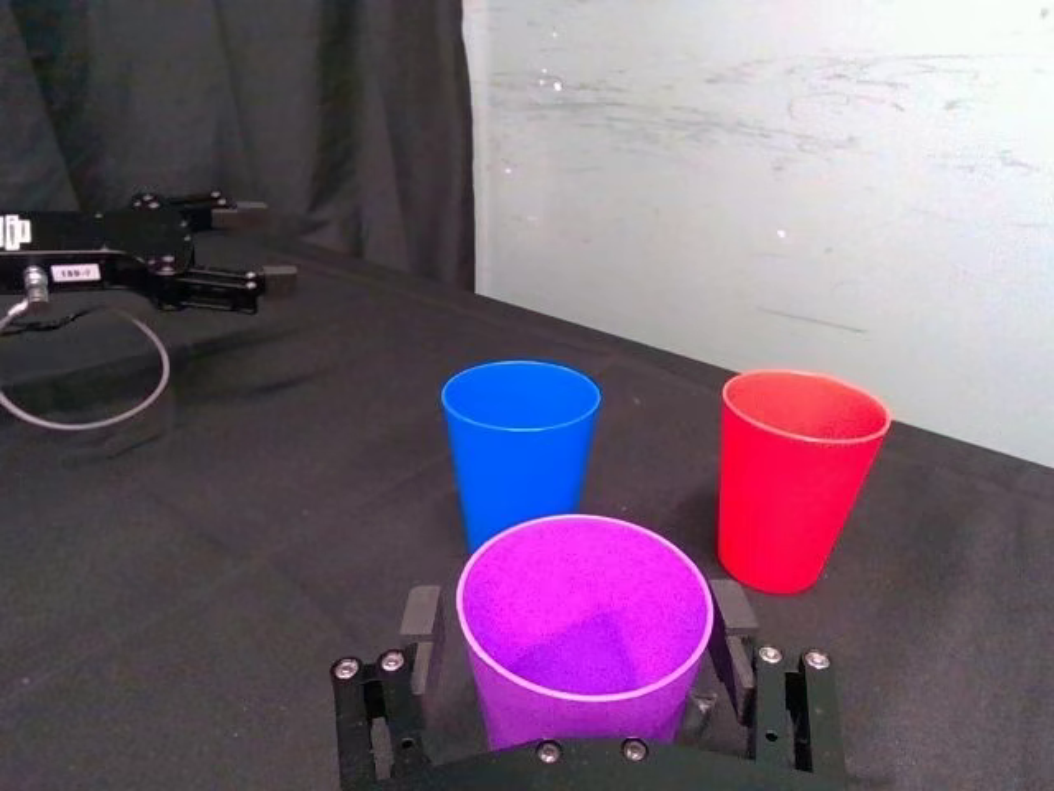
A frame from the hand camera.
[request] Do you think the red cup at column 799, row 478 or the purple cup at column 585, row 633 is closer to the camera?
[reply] purple cup
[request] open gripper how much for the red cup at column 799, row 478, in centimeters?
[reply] 5.6
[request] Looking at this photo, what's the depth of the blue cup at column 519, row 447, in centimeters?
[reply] 23.7
